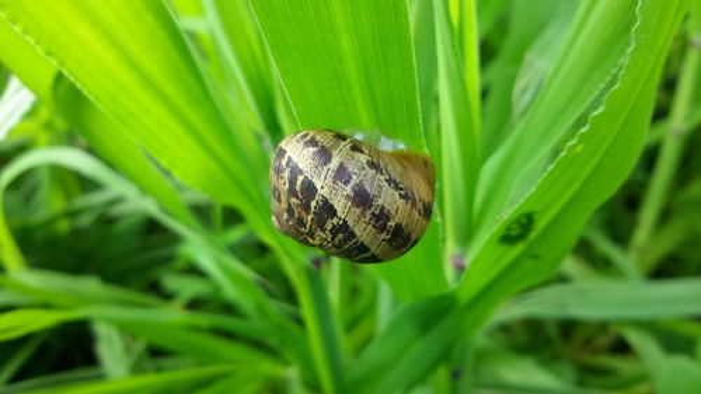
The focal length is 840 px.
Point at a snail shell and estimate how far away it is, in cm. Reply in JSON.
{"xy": [351, 195], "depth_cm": 15.4}
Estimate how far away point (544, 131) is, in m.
0.174
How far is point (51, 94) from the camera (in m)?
0.174
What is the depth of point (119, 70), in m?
0.160
